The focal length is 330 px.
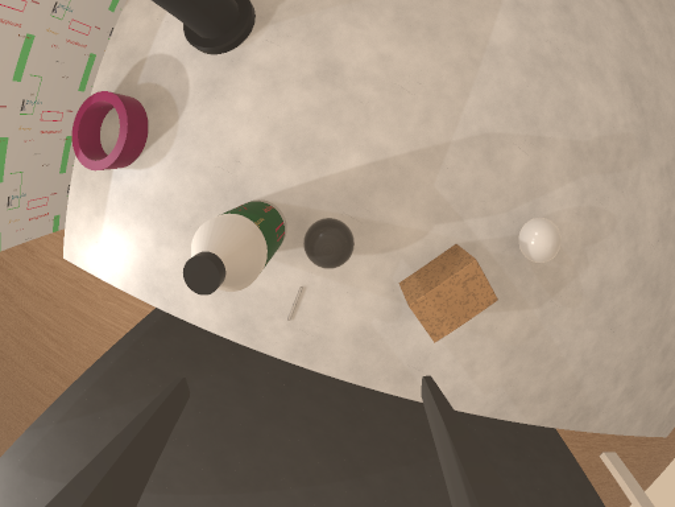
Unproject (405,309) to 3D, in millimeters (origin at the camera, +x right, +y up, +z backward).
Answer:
(88, -73, -422)

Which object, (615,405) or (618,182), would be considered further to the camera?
(615,405)

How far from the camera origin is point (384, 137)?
1.196 ft

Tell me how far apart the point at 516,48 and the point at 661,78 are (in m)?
0.319

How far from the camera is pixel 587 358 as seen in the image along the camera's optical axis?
17.53 inches

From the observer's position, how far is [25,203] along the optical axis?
383 mm

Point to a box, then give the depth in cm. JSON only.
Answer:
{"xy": [447, 292], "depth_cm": 34.0}

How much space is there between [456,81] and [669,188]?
0.439 m

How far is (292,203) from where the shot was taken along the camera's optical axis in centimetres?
38.8

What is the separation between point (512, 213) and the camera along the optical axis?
384 mm

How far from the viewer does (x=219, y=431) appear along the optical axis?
620 mm

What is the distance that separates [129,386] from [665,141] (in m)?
1.164

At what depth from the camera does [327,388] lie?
91.2 cm

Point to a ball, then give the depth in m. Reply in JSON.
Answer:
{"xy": [328, 243], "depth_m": 0.342}

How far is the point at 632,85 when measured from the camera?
1.051 ft

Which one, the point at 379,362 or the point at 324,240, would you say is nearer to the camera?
the point at 324,240

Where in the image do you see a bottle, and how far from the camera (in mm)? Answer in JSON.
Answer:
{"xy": [235, 247], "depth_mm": 253}

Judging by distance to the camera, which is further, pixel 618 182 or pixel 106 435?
pixel 106 435

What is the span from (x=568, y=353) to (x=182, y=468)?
2.372 feet

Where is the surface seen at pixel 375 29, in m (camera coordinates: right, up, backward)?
(0.044, 0.263, -0.328)
